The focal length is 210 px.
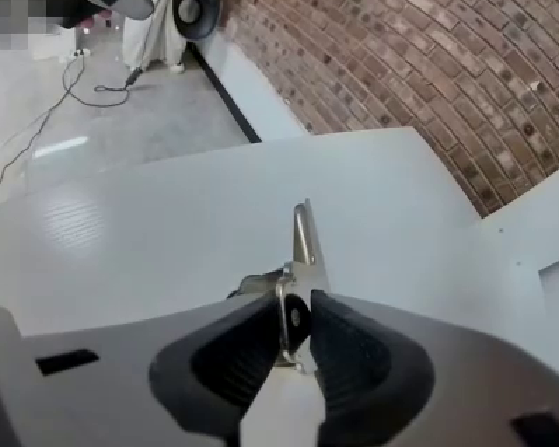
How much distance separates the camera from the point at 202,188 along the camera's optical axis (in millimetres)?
231

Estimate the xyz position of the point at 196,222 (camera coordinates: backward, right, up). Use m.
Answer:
(-0.218, -0.086, 0.000)

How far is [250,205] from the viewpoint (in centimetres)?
23.8

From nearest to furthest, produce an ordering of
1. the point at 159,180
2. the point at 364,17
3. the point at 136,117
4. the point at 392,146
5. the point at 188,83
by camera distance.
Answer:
the point at 159,180, the point at 392,146, the point at 364,17, the point at 136,117, the point at 188,83

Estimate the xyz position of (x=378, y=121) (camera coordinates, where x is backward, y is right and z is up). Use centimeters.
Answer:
(-69.2, 38.0, 38.4)

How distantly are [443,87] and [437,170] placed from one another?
317 mm

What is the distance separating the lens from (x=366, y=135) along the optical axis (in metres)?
0.376

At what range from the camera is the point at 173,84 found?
1.212 metres

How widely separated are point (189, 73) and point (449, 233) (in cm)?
182.1

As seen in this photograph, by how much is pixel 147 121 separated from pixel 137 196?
46.44 inches

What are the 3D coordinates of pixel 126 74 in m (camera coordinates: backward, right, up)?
(-1.116, -1.127, 1.001)

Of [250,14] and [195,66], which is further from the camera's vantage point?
[195,66]

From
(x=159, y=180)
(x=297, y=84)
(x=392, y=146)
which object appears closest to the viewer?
(x=159, y=180)

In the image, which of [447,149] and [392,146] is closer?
[392,146]

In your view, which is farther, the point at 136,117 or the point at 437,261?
the point at 136,117

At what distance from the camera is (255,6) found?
0.837 metres

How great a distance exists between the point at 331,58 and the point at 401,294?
0.917 metres

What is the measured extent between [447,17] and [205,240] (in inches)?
34.82

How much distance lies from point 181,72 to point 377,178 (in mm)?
1669

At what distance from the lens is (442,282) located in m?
0.268

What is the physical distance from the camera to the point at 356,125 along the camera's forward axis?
30.25 inches

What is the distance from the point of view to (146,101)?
108.7 cm

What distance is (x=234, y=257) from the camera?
0.707ft
